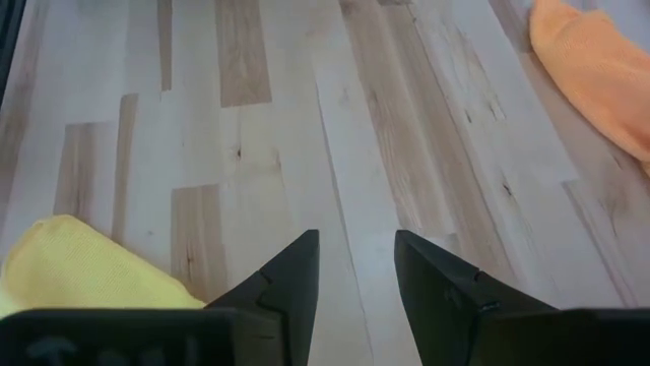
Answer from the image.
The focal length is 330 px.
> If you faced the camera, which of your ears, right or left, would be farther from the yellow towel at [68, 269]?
Left.
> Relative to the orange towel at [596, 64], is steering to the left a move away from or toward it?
Away from.
